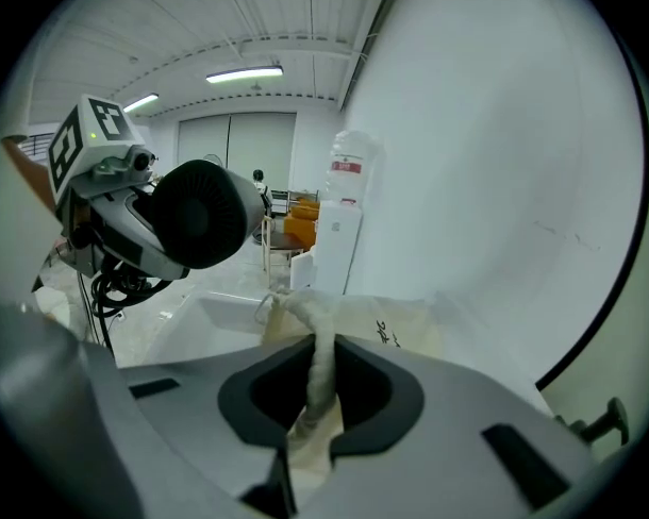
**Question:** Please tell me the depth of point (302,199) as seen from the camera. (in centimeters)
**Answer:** 391.2

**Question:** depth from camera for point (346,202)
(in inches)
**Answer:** 41.6

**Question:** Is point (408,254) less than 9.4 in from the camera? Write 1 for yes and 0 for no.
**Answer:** 0

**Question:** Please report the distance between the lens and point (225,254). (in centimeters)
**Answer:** 9.7

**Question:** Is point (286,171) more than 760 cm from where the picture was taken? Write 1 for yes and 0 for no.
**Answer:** 0

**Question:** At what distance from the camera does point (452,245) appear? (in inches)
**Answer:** 12.7

